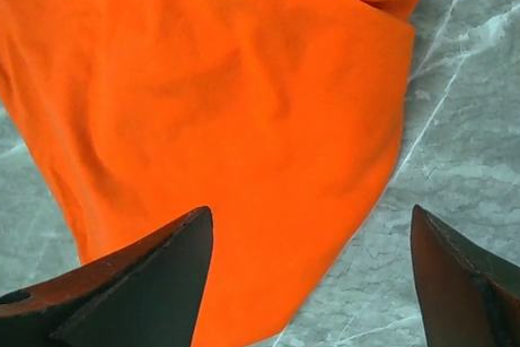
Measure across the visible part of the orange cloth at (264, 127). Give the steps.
True size: about 25.7 cm
Edge pixels: (17, 127), (402, 127)
Size in the image = 402 - 17 = 385 px
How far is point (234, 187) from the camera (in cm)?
28.0
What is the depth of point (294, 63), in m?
0.246
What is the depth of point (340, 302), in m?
0.297
